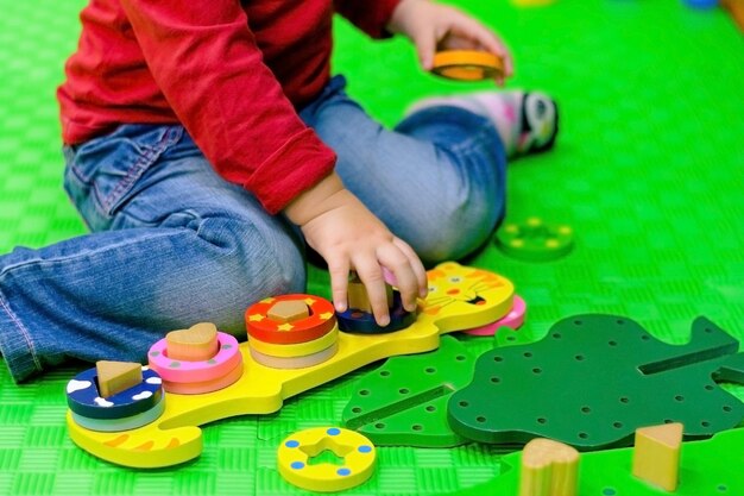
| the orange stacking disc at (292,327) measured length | 2.0 inches |
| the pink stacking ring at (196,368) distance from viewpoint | 38.7 inches |
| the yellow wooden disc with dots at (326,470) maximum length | 2.1 inches |
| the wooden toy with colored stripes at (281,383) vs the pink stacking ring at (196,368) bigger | The wooden toy with colored stripes |
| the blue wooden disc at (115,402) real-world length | 2.0 inches |
